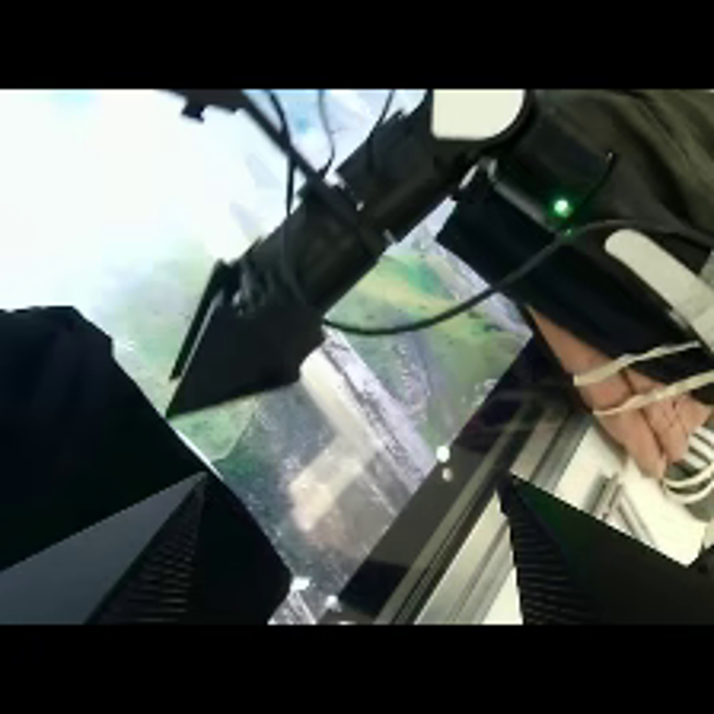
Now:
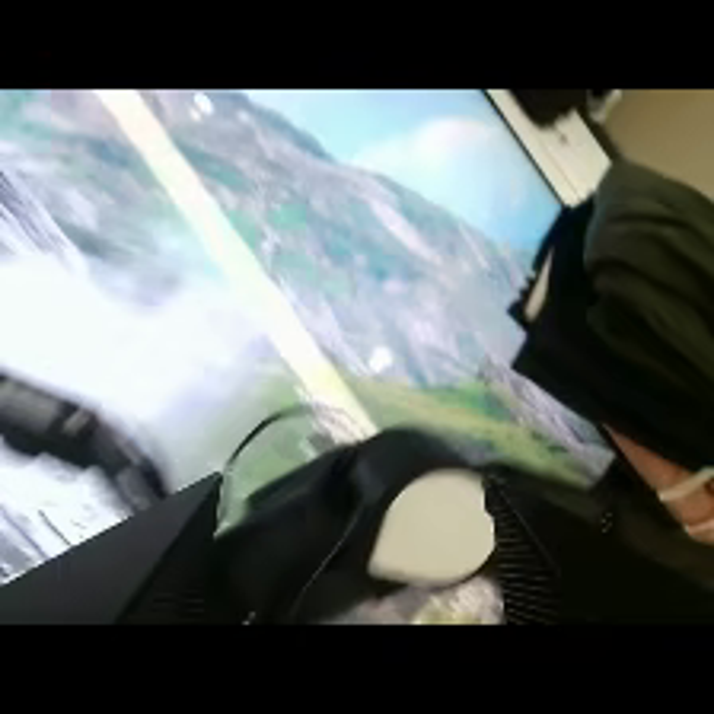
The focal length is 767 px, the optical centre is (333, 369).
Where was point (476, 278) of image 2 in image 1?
hidden
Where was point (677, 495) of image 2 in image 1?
[605, 377]
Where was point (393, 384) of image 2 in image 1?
hidden
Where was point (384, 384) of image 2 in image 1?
hidden
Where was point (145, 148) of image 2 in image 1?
out of view
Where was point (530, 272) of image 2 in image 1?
hidden
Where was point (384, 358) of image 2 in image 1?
hidden
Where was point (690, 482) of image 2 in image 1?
[620, 365]
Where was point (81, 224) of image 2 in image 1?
out of view
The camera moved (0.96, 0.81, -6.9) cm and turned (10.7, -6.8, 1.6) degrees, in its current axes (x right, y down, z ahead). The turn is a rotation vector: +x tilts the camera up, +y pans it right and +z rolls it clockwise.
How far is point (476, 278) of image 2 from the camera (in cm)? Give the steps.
In image 1: hidden, so can't triangulate
Depth by eye ≈ 77.8 cm
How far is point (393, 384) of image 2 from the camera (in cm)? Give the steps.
In image 1: hidden, so can't triangulate
Depth by eye ≈ 65.6 cm
